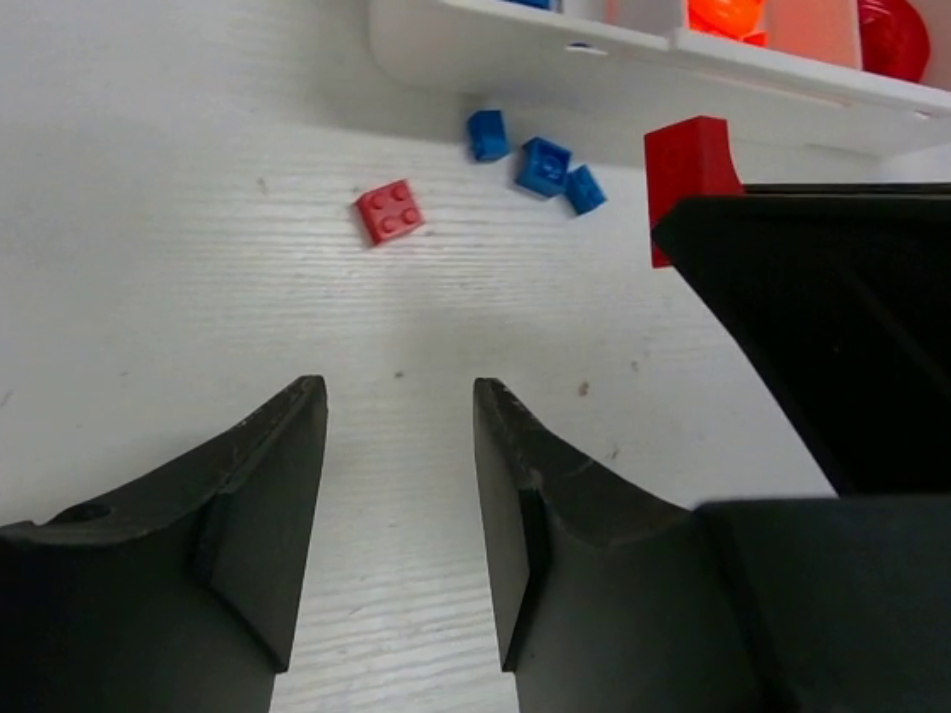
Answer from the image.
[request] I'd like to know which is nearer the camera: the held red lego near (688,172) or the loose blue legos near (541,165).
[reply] The held red lego.
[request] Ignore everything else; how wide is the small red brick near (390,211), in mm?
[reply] Approximately 18 mm.
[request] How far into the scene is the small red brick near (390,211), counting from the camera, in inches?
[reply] Approximately 8.2 in.
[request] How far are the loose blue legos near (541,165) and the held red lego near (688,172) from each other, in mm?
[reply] Approximately 94 mm.
